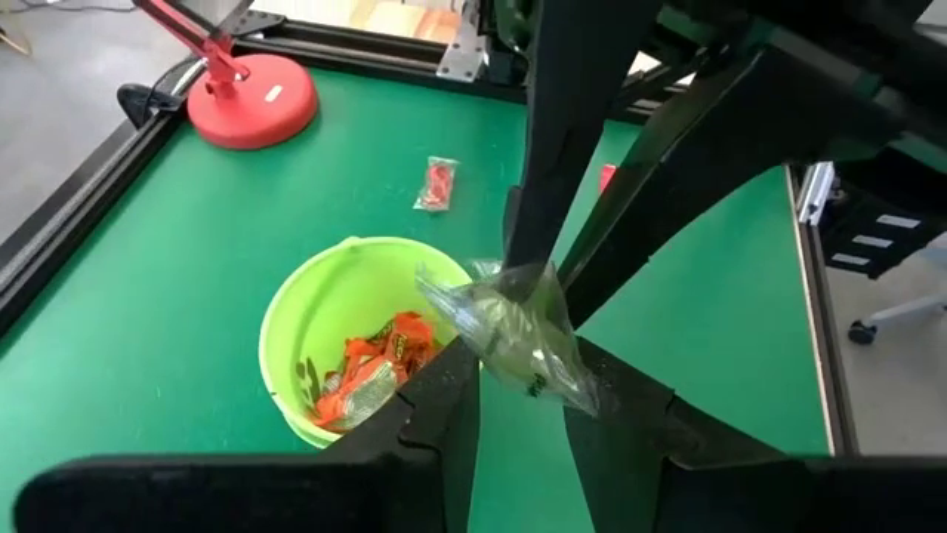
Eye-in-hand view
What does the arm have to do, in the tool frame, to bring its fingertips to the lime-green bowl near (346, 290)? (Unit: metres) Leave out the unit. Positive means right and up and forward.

(-0.113, -0.086, 0.248)

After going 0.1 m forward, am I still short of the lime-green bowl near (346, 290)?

Yes.

